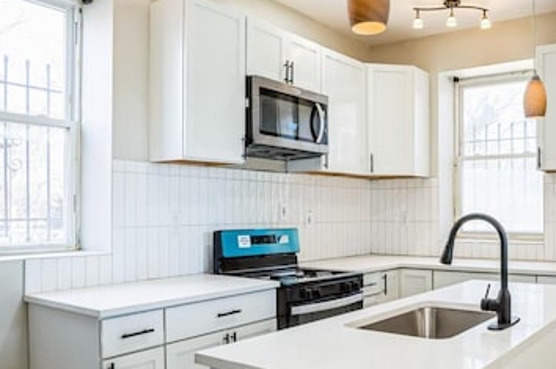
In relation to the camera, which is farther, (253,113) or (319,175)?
(319,175)

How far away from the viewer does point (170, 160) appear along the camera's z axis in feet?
10.4

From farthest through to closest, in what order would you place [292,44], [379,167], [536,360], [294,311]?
[379,167] → [292,44] → [294,311] → [536,360]

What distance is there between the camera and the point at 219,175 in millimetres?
3589

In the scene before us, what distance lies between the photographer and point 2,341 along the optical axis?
2619mm

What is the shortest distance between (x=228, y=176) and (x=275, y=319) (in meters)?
1.04

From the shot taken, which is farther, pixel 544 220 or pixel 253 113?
pixel 544 220

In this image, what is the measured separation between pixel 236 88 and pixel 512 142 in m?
2.42

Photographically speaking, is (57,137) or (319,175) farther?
(319,175)

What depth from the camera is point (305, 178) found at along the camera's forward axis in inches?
168

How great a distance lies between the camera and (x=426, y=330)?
2.13 meters

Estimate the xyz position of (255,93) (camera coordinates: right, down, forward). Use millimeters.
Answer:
(-123, -528, 3307)

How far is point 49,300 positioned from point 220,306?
741 millimetres

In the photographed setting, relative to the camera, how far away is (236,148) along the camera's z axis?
129 inches

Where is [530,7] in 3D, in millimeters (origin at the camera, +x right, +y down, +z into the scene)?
(1858, -1309, 3960)

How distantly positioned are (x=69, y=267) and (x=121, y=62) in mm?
1102

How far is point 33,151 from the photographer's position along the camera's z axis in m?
2.98

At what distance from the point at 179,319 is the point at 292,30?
2.46 m

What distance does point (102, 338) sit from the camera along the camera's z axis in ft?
7.54

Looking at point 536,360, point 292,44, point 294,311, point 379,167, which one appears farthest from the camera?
point 379,167

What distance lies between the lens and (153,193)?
323cm

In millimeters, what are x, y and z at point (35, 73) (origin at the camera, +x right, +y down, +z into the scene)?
(-1214, -561, 3022)

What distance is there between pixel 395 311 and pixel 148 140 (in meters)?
1.80
